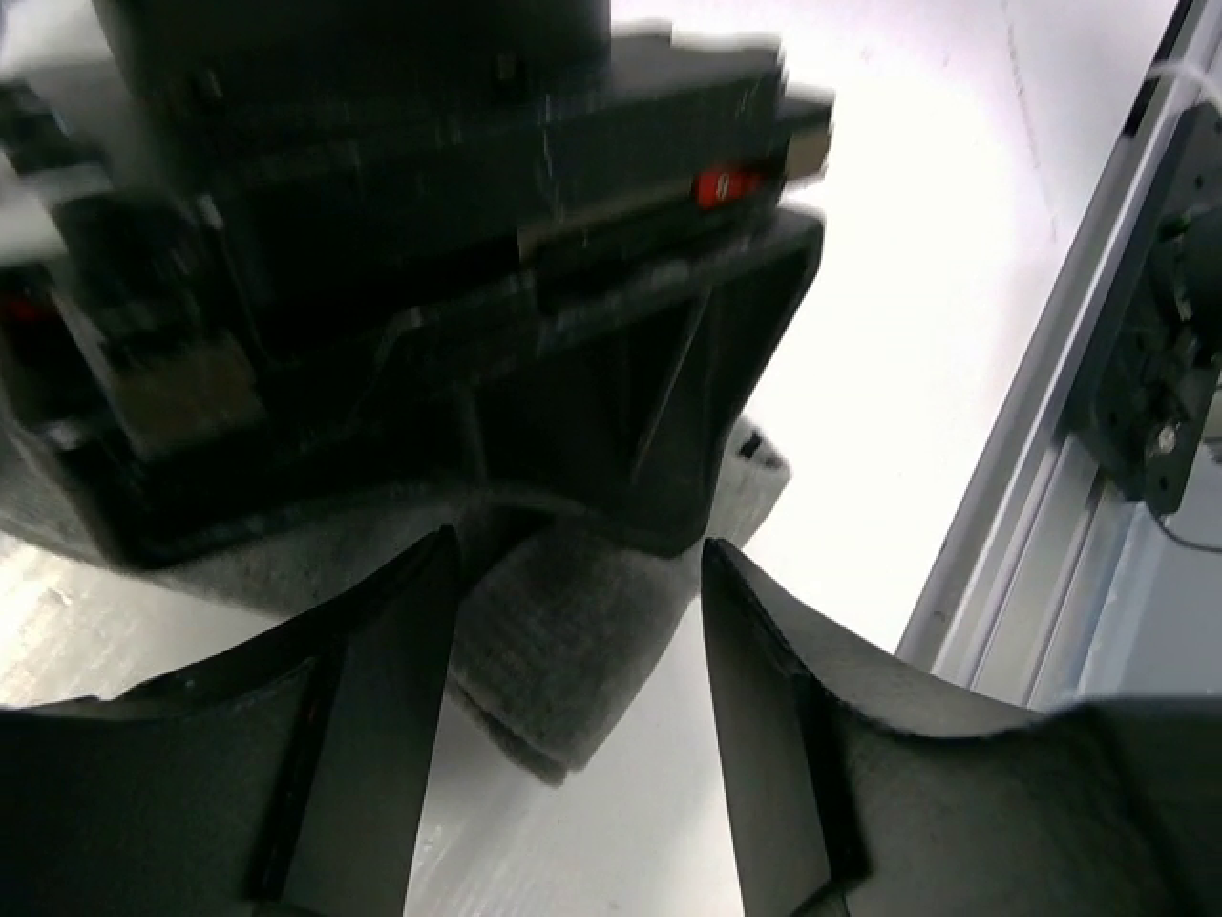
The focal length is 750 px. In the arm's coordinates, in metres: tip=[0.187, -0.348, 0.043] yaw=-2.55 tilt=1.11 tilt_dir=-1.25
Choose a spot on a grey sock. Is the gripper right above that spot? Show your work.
Grey sock: at (573, 660)
Where the gripper would land: (578, 552)
Offset right in the image ≈ 0.002 m
Offset up in the image ≈ -0.022 m
Image right, in the arm's axes = (cos(yaw), sin(yaw)) = (cos(-2.55), sin(-2.55)) = (-0.830, -0.558)
Image up, in the arm's axes = (-sin(yaw), cos(yaw)) = (0.558, -0.830)
Move = offset right * image right + offset up * image up = 0.002 * (-0.830, -0.558) + (-0.022) * (0.558, -0.830) = (-0.014, 0.017) m
Target = tip + move = (0.187, -0.348) + (-0.014, 0.017) = (0.173, -0.331) m
Length of the move = sqrt((-0.014)^2 + 0.017^2) = 0.022 m
Lined up (within 0.02 m)? 0.022 >= 0.02, so no
